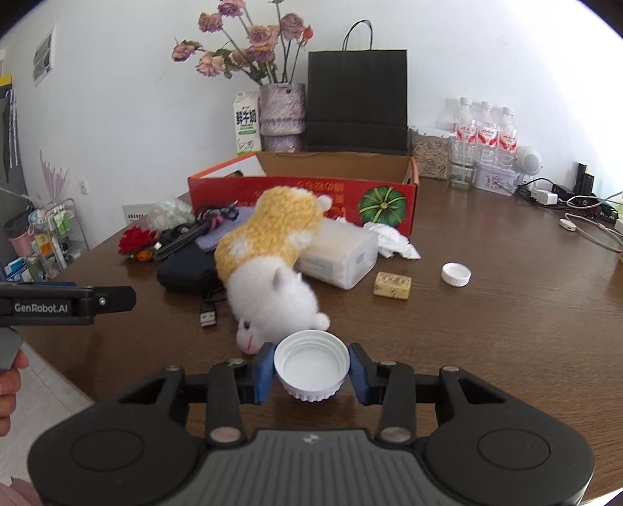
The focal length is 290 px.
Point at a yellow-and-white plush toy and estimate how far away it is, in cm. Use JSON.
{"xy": [269, 249], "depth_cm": 21.6}
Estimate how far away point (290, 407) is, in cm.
16.5
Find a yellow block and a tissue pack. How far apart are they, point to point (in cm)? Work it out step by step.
Yellow block: pixel (392, 285), depth: about 24.7 cm
Tissue pack: pixel (343, 253), depth: about 24.8 cm
Difference in the image plane: about 5.2 cm
Depth difference = 24.8 - 24.7 = 0.1 cm
Straight-line distance = sqrt(difference in the image plane^2 + depth difference^2) = sqrt(5.2^2 + 0.1^2) = 5.2 cm
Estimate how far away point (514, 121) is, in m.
0.548
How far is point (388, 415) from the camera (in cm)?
6.5
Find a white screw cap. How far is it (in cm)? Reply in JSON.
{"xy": [312, 366], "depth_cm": 12.6}
